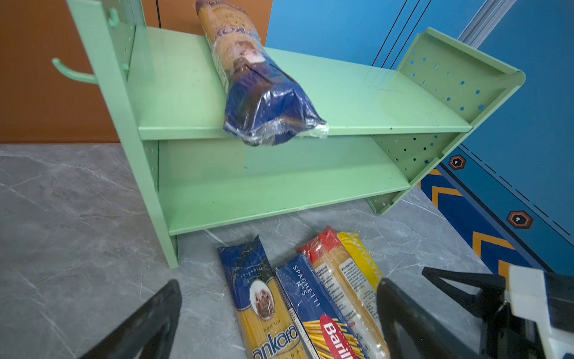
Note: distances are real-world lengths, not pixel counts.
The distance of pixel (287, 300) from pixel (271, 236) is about 12.4 centimeters.
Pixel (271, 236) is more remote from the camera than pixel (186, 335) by 13.5 centimeters.
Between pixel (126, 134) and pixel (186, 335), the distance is 28.7 centimeters.
